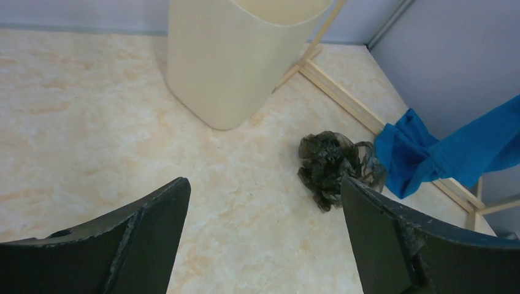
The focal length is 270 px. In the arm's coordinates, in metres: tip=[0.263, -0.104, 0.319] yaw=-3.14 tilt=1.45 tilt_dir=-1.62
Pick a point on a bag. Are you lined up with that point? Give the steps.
Bag: at (334, 164)
Spot straight below the gripper: (190, 265)
Offset right in the image ~ 0.224 m
Offset up in the image ~ 0.174 m
Image right, in the arm's axes = (cos(yaw), sin(yaw)) = (cos(-3.14), sin(-3.14)) = (-1.000, -0.002)
Image up, in the arm's axes = (-sin(yaw), cos(yaw)) = (0.002, -1.000)
Move = offset right * image right + offset up * image up = 0.224 * (-1.000, -0.002) + 0.174 * (0.002, -1.000) = (-0.224, -0.174) m
New position = tip + move = (0.263, -0.104) + (-0.224, -0.174) = (0.039, -0.278) m
Distance to move = sqrt((-0.224)**2 + (-0.174)**2) = 0.284 m
Lined up (within 0.02 m)? 0.284 >= 0.02, so no
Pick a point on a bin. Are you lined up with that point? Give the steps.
Bin: at (236, 58)
Spot straight below the gripper: (190, 265)
Offset right in the image ~ 0.000 m
Offset up in the image ~ 0.234 m
Image right, in the arm's axes = (cos(yaw), sin(yaw)) = (cos(-3.14), sin(-3.14)) = (-1.000, -0.002)
Image up, in the arm's axes = (-sin(yaw), cos(yaw)) = (0.002, -1.000)
Move = offset right * image right + offset up * image up = 0.000 * (-1.000, -0.002) + 0.234 * (0.002, -1.000) = (0.000, -0.234) m
New position = tip + move = (0.263, -0.104) + (0.000, -0.234) = (0.263, -0.338) m
Distance to move = sqrt(0.000**2 + (-0.234)**2) = 0.234 m
Lined up (within 0.02 m)? 0.234 >= 0.02, so no
